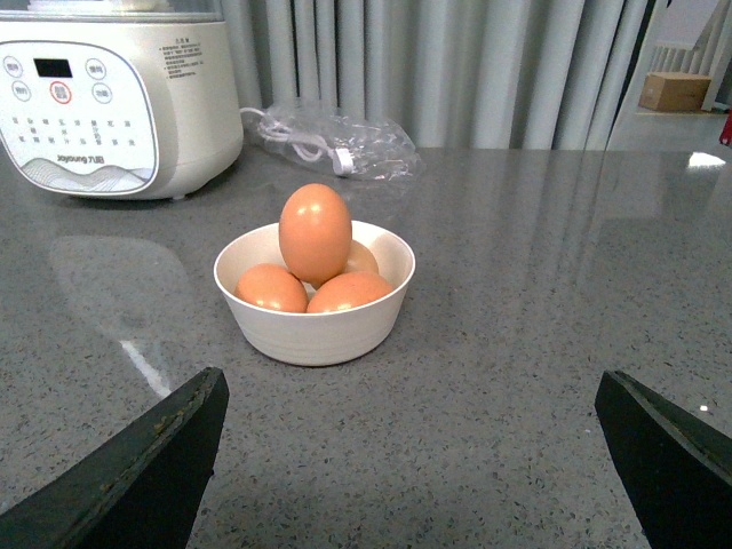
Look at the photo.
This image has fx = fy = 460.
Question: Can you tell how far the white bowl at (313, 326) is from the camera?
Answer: 0.227 m

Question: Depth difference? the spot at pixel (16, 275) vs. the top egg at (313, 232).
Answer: 0.092 m

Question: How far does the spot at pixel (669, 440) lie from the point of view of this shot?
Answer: 0.079 m

